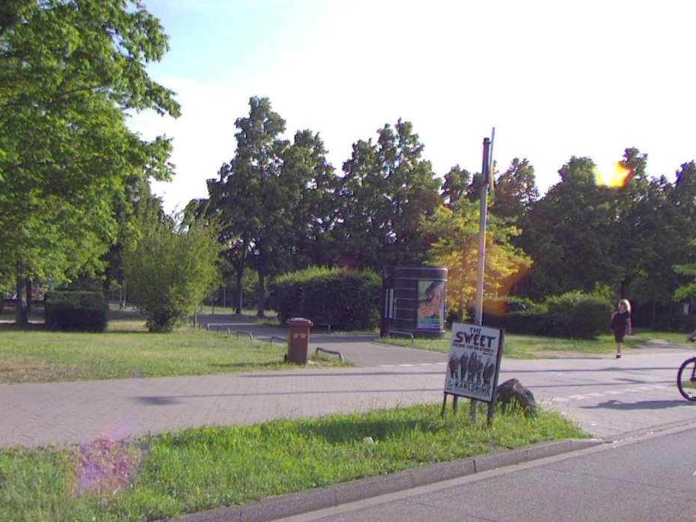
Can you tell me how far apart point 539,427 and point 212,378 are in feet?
16.3

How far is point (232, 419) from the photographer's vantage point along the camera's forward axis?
822cm

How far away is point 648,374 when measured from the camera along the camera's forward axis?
17.6 m

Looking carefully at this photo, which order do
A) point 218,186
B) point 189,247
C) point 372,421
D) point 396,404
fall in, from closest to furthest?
point 372,421, point 396,404, point 189,247, point 218,186

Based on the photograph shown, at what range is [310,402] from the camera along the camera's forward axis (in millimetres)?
9959

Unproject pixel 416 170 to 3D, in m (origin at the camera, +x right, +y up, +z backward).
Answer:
(4.33, 5.71, -51.01)

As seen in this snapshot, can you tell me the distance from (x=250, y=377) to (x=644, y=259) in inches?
1941

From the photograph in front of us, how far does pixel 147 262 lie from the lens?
27636 millimetres

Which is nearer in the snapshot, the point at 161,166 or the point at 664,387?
the point at 161,166

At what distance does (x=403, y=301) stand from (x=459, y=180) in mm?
25888

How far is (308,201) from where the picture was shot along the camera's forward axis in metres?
50.3

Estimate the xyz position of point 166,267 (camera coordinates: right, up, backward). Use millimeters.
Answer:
(-6725, -210, -27151)

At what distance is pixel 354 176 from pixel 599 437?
4984cm

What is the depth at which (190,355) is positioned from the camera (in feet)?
51.2

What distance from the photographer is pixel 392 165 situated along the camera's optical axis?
52.4 m

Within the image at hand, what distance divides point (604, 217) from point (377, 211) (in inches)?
697

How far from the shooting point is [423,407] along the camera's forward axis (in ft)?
32.3

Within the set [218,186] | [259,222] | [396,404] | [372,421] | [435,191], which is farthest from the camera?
[435,191]

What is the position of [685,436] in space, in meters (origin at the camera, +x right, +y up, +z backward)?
(4.11, -2.11, -9.85)

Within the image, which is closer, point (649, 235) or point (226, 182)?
point (226, 182)

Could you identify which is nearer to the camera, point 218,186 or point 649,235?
point 218,186

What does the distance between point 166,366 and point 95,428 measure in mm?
5802

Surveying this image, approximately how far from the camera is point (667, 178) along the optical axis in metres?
59.2
